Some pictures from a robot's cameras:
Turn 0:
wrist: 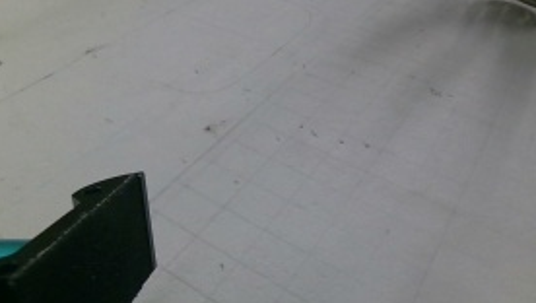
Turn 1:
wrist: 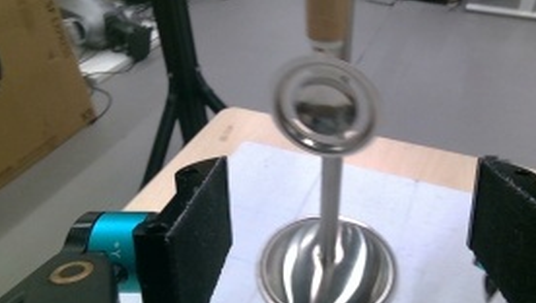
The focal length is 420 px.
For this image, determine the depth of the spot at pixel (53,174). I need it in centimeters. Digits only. 157.9
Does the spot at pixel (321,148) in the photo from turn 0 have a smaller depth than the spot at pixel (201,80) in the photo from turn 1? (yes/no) Yes.
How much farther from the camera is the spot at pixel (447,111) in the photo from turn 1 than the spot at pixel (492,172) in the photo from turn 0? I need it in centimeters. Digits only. 154.3
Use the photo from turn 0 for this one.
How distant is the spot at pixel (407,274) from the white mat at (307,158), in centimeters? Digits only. 8.0
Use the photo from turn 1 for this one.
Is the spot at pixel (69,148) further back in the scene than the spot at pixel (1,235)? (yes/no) Yes.
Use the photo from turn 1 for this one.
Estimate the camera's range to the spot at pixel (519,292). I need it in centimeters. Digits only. 8.0
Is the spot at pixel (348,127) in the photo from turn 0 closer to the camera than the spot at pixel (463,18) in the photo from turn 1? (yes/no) Yes.
